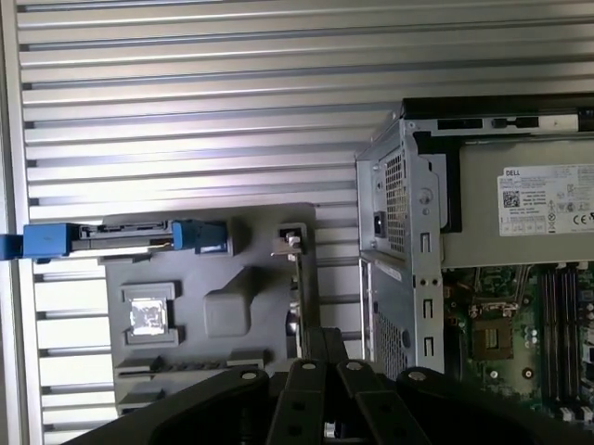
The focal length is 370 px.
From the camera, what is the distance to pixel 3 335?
0.38 m

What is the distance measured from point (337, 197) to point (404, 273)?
16.6cm

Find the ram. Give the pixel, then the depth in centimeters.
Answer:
(197, 365), 37.0 centimeters

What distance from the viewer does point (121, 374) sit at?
0.35 meters

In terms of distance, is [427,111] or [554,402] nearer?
[427,111]

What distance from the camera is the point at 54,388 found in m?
0.38

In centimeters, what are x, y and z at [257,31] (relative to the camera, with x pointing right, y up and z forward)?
(-4.1, 20.0, 37.5)

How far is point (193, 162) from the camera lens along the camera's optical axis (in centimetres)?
37.8

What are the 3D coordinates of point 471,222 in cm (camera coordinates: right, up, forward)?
(10.7, 0.2, 22.4)

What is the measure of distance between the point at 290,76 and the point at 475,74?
19.0cm

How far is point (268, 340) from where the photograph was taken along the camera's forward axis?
37.3 cm

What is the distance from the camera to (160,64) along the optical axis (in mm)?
376

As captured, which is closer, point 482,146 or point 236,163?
point 482,146

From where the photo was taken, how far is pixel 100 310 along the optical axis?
0.38m

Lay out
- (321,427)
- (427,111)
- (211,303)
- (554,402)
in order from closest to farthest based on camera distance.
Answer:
(321,427) → (427,111) → (211,303) → (554,402)

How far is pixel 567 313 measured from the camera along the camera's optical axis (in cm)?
36.4

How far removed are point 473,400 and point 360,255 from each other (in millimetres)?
281

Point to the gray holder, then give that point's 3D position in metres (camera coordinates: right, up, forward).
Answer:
(261, 279), at (-0.037, -0.054, 0.372)

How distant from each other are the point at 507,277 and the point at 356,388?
333 mm
